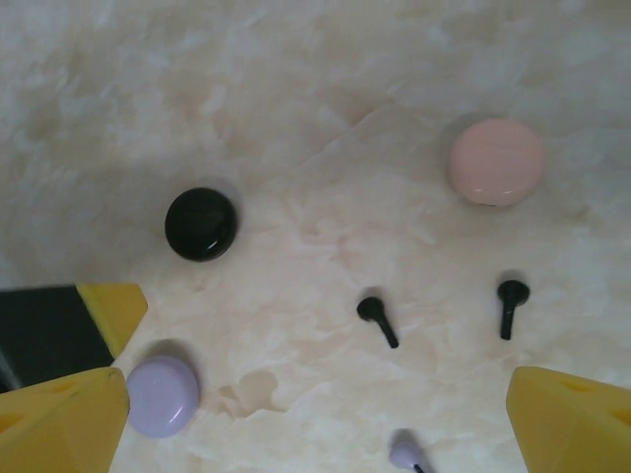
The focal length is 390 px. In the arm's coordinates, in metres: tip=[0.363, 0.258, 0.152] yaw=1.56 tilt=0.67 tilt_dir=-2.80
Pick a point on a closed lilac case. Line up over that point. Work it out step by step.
Closed lilac case: pixel (162, 395)
Where the gripper would land: (379, 339)
Offset right in the picture: about -0.132 m
Offset up in the picture: about -0.035 m
Picture right, in the arm's axes = (cos(yaw), sin(yaw)) = (cos(1.56), sin(1.56)) = (0.011, 1.000)
Picture up, in the arm's axes = (-sin(yaw), cos(yaw)) = (-1.000, 0.011)
Move = offset right * picture right + offset up * picture up = -0.132 * (0.011, 1.000) + (-0.035) * (-1.000, 0.011) = (0.034, -0.132) m
Goal = tip + move = (0.363, 0.258) + (0.034, -0.132) = (0.397, 0.126) m
Length of the move = sqrt(0.034^2 + (-0.132)^2) = 0.136 m
Lined up before the move (within 0.02 m)? 0.136 >= 0.02, so no
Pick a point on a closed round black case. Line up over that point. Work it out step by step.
Closed round black case: pixel (200, 224)
Where the gripper would land: (379, 339)
Offset right in the picture: about -0.108 m
Offset up in the picture: about 0.071 m
Picture right, in the arm's axes = (cos(yaw), sin(yaw)) = (cos(1.56), sin(1.56)) = (0.011, 1.000)
Picture up, in the arm's axes = (-sin(yaw), cos(yaw)) = (-1.000, 0.011)
Move = offset right * picture right + offset up * picture up = -0.108 * (0.011, 1.000) + 0.071 * (-1.000, 0.011) = (-0.072, -0.107) m
Goal = tip + move = (0.363, 0.258) + (-0.072, -0.107) = (0.291, 0.151) m
Length of the move = sqrt((-0.072)^2 + (-0.107)^2) = 0.129 m
Lined up before the move (within 0.02 m)? 0.129 >= 0.02, so no
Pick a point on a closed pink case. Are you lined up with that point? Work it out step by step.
Closed pink case: pixel (496, 162)
Where the gripper would land: (379, 339)
Offset right in the picture: about 0.068 m
Offset up in the picture: about 0.096 m
Picture right, in the arm's axes = (cos(yaw), sin(yaw)) = (cos(1.56), sin(1.56)) = (0.011, 1.000)
Picture up, in the arm's axes = (-sin(yaw), cos(yaw)) = (-1.000, 0.011)
Move = offset right * picture right + offset up * picture up = 0.068 * (0.011, 1.000) + 0.096 * (-1.000, 0.011) = (-0.095, 0.069) m
Goal = tip + move = (0.363, 0.258) + (-0.095, 0.069) = (0.268, 0.327) m
Length of the move = sqrt((-0.095)^2 + 0.069^2) = 0.117 m
Lined up (within 0.02 m)? 0.117 >= 0.02, so no
